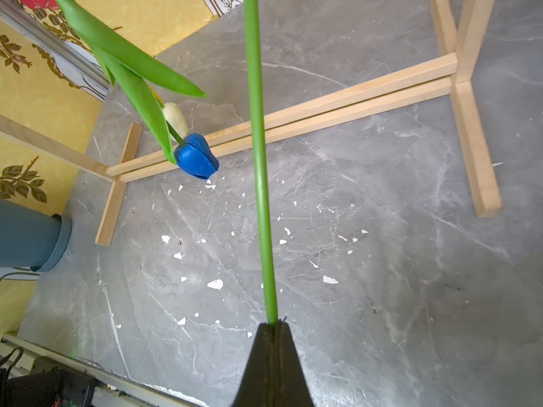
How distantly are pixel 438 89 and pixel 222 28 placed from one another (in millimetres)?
487

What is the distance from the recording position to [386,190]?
254mm

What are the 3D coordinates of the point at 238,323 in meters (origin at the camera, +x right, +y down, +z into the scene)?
(-0.040, 0.137, 0.278)

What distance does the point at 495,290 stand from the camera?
0.191 meters

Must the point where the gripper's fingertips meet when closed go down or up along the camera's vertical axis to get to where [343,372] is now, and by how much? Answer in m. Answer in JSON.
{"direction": "down", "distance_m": 0.098}

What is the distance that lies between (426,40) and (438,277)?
0.271 metres

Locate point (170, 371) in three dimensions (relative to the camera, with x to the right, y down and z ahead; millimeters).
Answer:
(-134, 207, 299)

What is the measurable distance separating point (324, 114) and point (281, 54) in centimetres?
18.8

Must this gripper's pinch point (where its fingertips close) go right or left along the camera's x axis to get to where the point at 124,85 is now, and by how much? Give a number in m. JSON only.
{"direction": "left", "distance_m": 0.122}

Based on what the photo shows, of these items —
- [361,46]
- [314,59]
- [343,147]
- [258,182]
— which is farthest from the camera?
[314,59]

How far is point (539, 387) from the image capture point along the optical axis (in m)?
0.164

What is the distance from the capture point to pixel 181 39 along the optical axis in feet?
2.141

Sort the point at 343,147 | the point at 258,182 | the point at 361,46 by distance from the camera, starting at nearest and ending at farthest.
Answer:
the point at 258,182, the point at 343,147, the point at 361,46

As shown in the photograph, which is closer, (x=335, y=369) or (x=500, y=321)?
(x=500, y=321)

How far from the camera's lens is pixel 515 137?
21.8 cm

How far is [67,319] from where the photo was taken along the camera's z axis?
434 mm

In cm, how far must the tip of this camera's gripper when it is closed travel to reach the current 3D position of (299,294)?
17.2

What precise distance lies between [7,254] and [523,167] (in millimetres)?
821

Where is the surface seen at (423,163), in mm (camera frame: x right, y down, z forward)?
(161, -40, 246)

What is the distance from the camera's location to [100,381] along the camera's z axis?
0.344m

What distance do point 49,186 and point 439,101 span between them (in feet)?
2.890

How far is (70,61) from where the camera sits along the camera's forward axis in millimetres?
686

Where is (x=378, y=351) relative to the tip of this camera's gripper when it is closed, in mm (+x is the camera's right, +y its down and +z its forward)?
(98, 76, 116)

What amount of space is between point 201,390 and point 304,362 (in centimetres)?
13.7

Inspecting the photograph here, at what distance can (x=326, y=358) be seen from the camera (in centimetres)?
22.7

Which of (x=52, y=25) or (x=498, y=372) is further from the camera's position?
(x=52, y=25)

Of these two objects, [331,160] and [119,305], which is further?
[119,305]
